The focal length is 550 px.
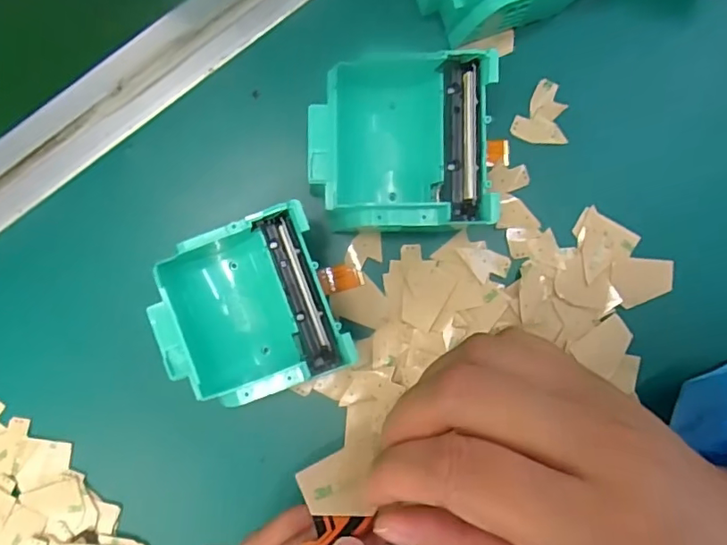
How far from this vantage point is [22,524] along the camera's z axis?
26.4cm

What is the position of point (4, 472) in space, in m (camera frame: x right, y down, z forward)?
(-0.172, 0.096, 0.266)

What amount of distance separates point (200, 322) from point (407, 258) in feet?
0.328

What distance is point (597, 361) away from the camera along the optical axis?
26.0 centimetres

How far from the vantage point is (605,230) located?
0.864 ft

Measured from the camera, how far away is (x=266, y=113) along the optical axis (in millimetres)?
269

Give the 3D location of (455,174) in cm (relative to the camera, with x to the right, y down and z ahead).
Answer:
(4.0, -4.2, 23.8)

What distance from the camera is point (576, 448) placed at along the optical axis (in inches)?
6.00

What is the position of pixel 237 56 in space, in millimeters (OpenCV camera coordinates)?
(-62, -106, 271)

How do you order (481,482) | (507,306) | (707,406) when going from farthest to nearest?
(507,306)
(707,406)
(481,482)

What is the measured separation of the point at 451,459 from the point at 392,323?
0.113 m

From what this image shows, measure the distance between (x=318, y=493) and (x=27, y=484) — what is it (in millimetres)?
169

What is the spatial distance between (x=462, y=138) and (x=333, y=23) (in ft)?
0.294

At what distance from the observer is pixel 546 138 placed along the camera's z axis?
268 mm

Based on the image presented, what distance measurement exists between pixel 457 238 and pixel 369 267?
0.045m

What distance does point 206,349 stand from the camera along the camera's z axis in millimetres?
244

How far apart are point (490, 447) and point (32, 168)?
0.830 feet

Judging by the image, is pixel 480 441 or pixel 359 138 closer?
pixel 480 441

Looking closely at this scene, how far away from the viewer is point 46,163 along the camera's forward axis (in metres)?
0.274

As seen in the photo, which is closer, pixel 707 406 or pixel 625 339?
pixel 707 406

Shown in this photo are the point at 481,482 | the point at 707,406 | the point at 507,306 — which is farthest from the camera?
the point at 507,306

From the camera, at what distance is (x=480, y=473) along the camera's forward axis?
0.494ft

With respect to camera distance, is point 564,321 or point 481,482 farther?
point 564,321
